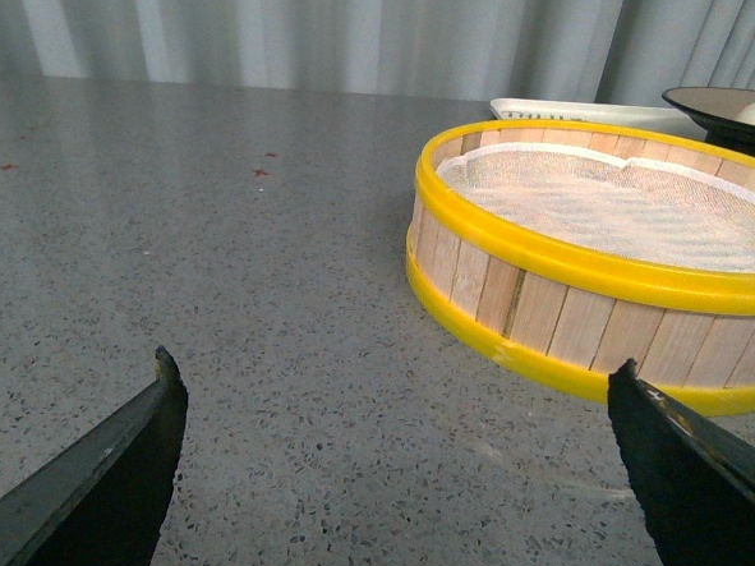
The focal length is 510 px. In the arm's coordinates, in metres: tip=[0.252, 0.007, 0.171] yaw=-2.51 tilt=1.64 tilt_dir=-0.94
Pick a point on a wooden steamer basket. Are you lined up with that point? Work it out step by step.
Wooden steamer basket: pixel (557, 309)
Spot straight below the gripper: below the image
Offset right in the image ≈ 0.079 m
Offset up in the image ≈ 0.101 m
Image right, in the arm's axes = (cos(yaw), sin(yaw)) = (cos(-2.51), sin(-2.51)) = (-0.807, -0.590)
Image up, in the arm's axes = (-sin(yaw), cos(yaw)) = (0.590, -0.807)
Move = offset right × image right + offset up × image up = 0.079 × (-0.807, -0.590) + 0.101 × (0.590, -0.807) = (-0.004, -0.128) m
New position = tip + move = (0.252, 0.007) + (-0.004, -0.128) = (0.248, -0.121) m
Distance to move = √((-0.004)² + (-0.128)²) = 0.128 m
Lined up (within 0.02 m)? 0.128 ≥ 0.02, so no
